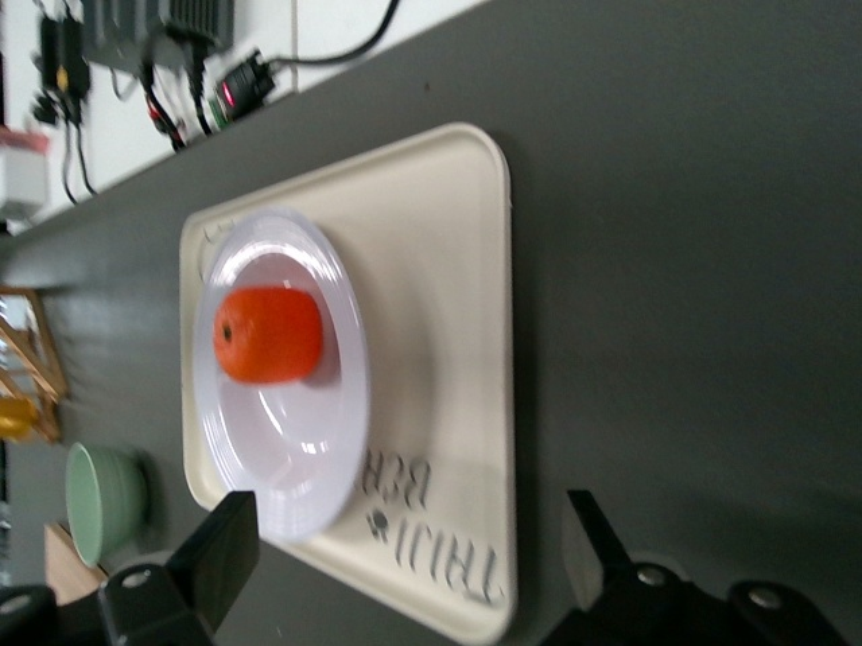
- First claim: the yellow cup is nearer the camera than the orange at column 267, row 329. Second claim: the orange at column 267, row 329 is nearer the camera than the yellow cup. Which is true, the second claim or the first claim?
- The second claim.
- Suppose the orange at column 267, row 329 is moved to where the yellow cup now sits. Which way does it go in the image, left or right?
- Left.
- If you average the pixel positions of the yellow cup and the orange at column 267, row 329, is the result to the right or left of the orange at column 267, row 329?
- Left.
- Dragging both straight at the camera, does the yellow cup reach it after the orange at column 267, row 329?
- Yes.
